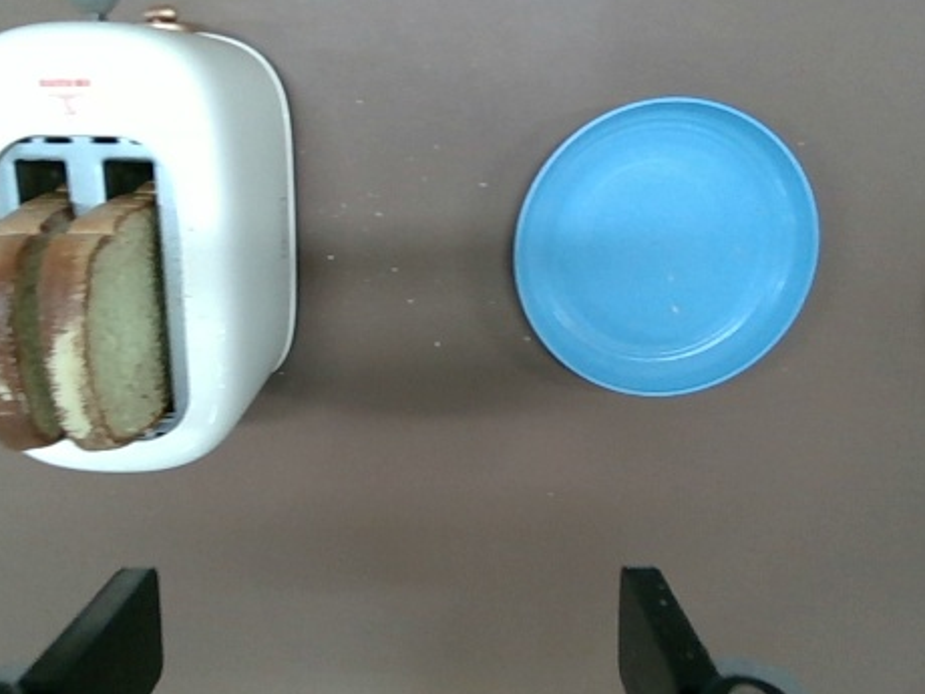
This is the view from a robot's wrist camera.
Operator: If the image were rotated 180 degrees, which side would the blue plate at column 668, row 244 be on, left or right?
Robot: left
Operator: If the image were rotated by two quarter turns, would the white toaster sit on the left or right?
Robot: right
